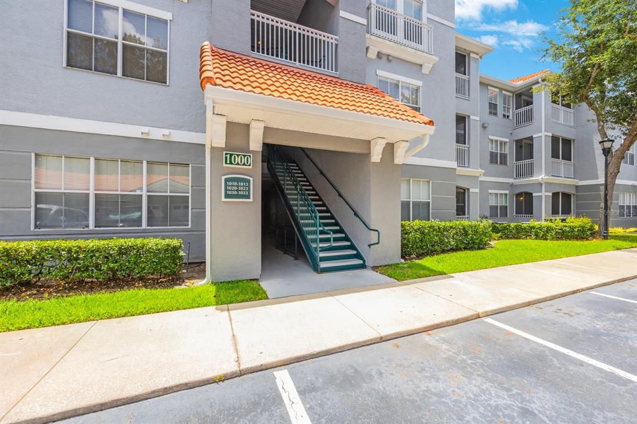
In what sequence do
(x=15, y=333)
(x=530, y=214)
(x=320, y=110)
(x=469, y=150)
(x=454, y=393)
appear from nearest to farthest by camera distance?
(x=454, y=393), (x=15, y=333), (x=320, y=110), (x=469, y=150), (x=530, y=214)

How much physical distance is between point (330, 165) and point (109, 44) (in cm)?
722

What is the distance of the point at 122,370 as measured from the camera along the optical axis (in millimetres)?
2918

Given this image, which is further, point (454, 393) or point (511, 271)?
point (511, 271)

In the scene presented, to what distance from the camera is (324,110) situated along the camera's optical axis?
5.57 m

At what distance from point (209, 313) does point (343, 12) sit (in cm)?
902

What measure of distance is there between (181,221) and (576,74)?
1943cm

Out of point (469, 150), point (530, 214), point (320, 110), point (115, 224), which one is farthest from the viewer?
point (530, 214)

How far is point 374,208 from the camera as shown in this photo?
297 inches

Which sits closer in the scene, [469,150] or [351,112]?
[351,112]

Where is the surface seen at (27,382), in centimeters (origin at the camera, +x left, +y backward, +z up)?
(304, -269, -178)

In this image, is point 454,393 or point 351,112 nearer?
point 454,393

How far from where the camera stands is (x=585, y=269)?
7.62 meters

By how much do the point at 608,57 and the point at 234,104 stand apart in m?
16.1

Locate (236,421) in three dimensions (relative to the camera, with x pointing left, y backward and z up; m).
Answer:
(0.74, -2.33, -1.90)

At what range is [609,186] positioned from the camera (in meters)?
13.9

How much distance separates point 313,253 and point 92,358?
4924 millimetres

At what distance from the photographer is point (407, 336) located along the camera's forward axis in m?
3.90

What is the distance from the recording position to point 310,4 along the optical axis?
31.2ft

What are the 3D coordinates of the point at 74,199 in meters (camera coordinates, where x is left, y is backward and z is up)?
(6.32, -6.70, 0.33)

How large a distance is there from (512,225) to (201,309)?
51.6 feet

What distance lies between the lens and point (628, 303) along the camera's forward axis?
5.23 metres

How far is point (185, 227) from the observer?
25.5 ft
